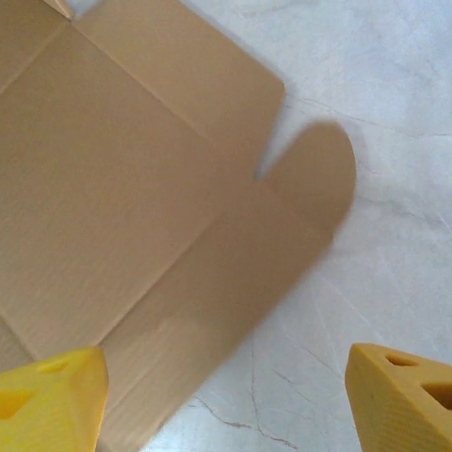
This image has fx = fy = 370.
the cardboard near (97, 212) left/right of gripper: left
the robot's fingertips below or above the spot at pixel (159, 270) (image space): below
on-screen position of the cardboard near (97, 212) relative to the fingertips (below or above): above
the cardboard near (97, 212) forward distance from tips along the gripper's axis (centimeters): 11.6
